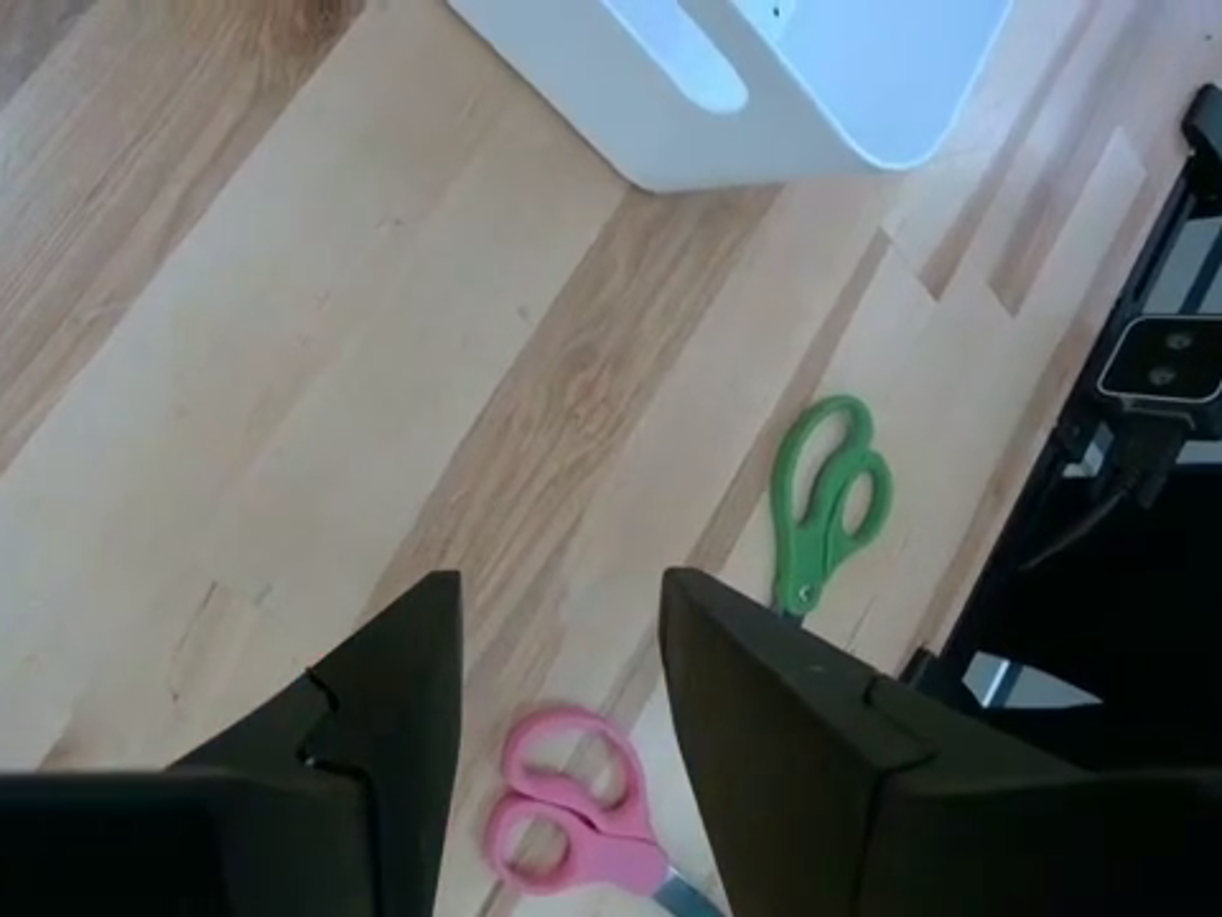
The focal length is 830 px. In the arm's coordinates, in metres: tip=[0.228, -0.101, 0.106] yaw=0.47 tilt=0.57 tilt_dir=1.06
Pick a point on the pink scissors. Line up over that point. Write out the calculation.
Pink scissors: at (614, 854)
Where the gripper would land: (324, 522)
Offset right in the picture ~ 0.095 m
Offset up in the picture ~ -0.114 m
Picture right, in the arm's axes = (cos(yaw), sin(yaw)) = (cos(0.47), sin(0.47)) = (0.892, 0.453)
Picture up, in the arm's axes = (-sin(yaw), cos(yaw)) = (-0.453, 0.892)
Move = offset right * picture right + offset up * picture up = 0.095 * (0.892, 0.453) + (-0.114) * (-0.453, 0.892) = (0.136, -0.059) m
Target = tip + move = (0.228, -0.101) + (0.136, -0.059) = (0.364, -0.160) m
Length of the move = sqrt(0.136**2 + (-0.059)**2) = 0.148 m
Lined up already (within 0.02 m)? 0.148 >= 0.02, so no
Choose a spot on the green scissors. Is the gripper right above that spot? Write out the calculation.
Green scissors: at (818, 543)
Where the gripper would land: (324, 522)
Offset right in the picture ~ 0.177 m
Offset up in the picture ~ -0.018 m
Picture right, in the arm's axes = (cos(yaw), sin(yaw)) = (cos(0.47), sin(0.47)) = (0.892, 0.453)
Picture up, in the arm's axes = (-sin(yaw), cos(yaw)) = (-0.453, 0.892)
Move = offset right * picture right + offset up * picture up = 0.177 * (0.892, 0.453) + (-0.018) * (-0.453, 0.892) = (0.166, 0.064) m
Target = tip + move = (0.228, -0.101) + (0.166, 0.064) = (0.394, -0.037) m
Length of the move = sqrt(0.166**2 + 0.064**2) = 0.178 m
Lined up (within 0.02 m)? 0.178 >= 0.02, so no
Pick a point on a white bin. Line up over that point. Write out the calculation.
White bin: at (665, 85)
Where the gripper would land: (324, 522)
Offset right in the picture ~ 0.066 m
Offset up in the picture ~ 0.103 m
Picture right, in the arm's axes = (cos(yaw), sin(yaw)) = (cos(0.47), sin(0.47)) = (0.892, 0.453)
Picture up, in the arm's axes = (-sin(yaw), cos(yaw)) = (-0.453, 0.892)
Move = offset right * picture right + offset up * picture up = 0.066 * (0.892, 0.453) + 0.103 * (-0.453, 0.892) = (0.012, 0.122) m
Target = tip + move = (0.228, -0.101) + (0.012, 0.122) = (0.240, 0.021) m
Length of the move = sqrt(0.012**2 + 0.122**2) = 0.123 m
Lined up already (within 0.02 m)? 0.123 >= 0.02, so no
